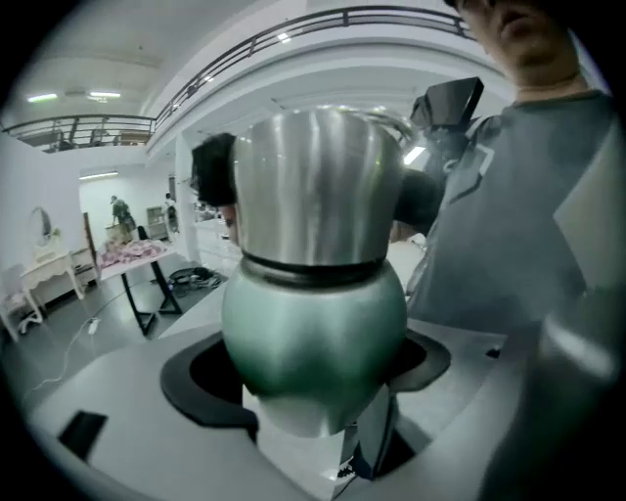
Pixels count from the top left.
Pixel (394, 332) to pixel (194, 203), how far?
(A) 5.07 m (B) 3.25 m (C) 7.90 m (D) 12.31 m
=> B
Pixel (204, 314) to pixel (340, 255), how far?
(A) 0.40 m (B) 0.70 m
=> B
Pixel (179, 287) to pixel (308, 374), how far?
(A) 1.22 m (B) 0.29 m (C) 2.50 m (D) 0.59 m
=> C
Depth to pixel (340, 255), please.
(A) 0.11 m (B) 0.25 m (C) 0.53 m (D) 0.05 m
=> A
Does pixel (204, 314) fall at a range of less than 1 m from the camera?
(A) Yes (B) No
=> A
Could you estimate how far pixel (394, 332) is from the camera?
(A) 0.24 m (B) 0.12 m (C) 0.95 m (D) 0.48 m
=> B
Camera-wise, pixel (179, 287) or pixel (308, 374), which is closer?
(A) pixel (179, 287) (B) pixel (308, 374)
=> B
